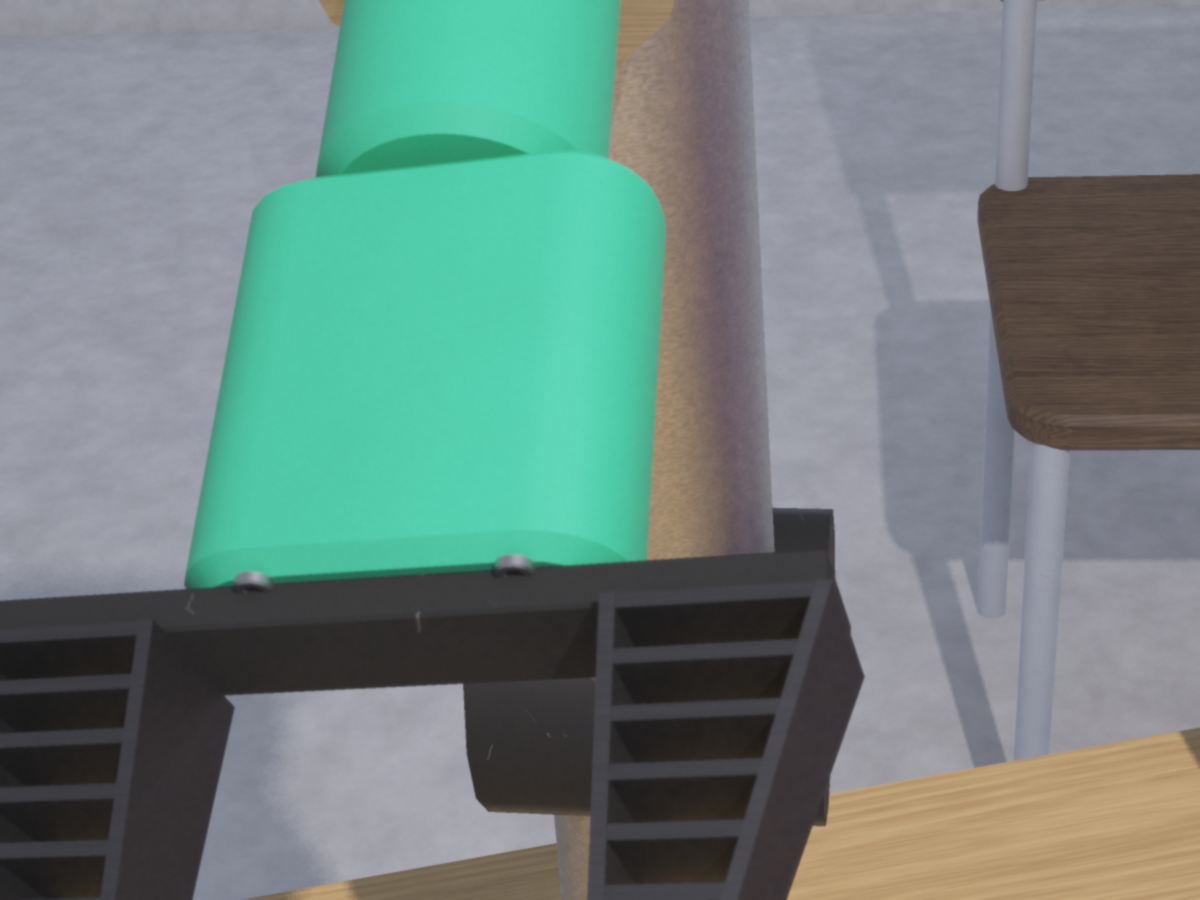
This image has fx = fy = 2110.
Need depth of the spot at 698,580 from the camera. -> 0.25 m.
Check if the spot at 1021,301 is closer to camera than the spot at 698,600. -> Nope.
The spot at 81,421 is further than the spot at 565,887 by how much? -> 1.95 m.
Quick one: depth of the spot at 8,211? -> 3.04 m.
